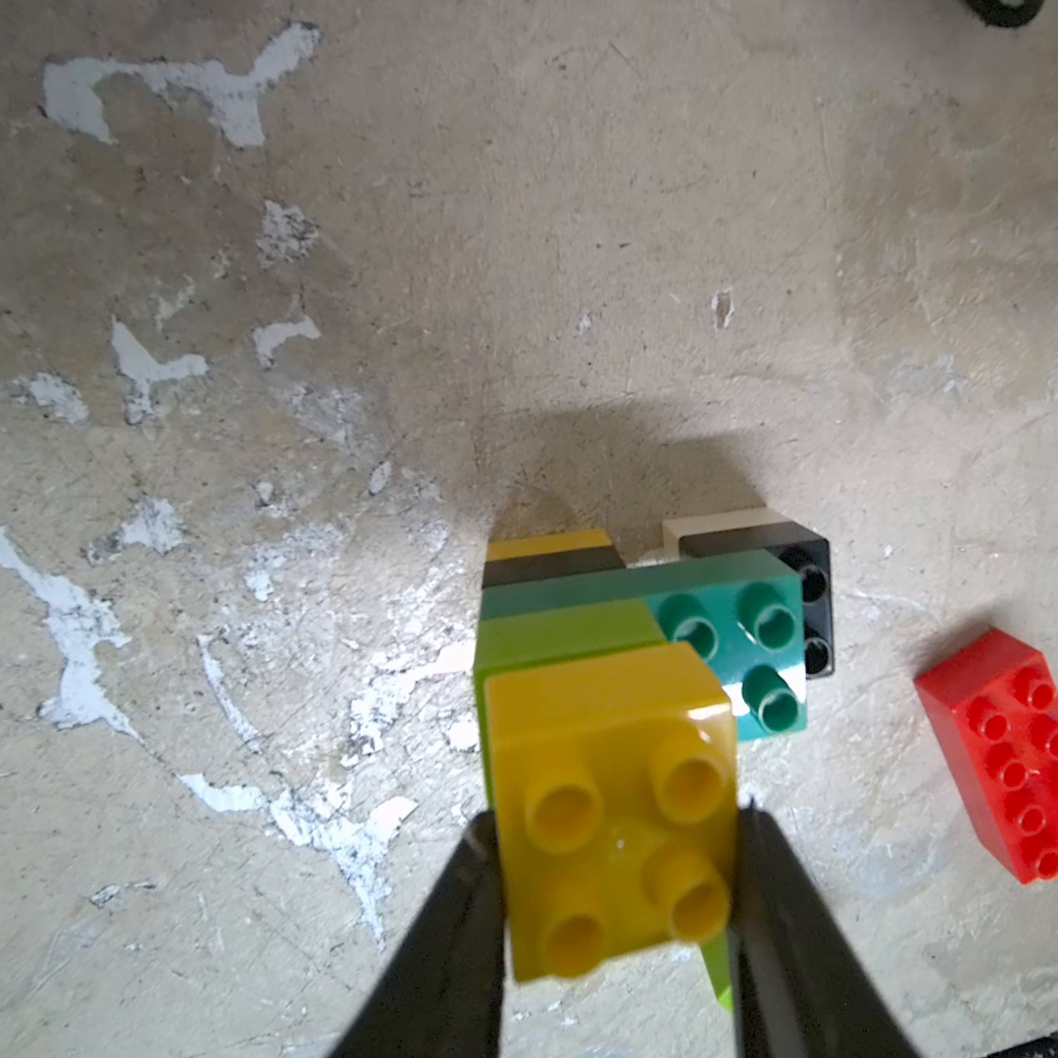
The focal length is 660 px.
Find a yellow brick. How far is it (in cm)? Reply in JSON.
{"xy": [612, 730], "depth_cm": 8.2}
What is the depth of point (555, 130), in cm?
16.7
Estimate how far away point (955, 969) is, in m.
0.225
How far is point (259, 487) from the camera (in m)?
0.165
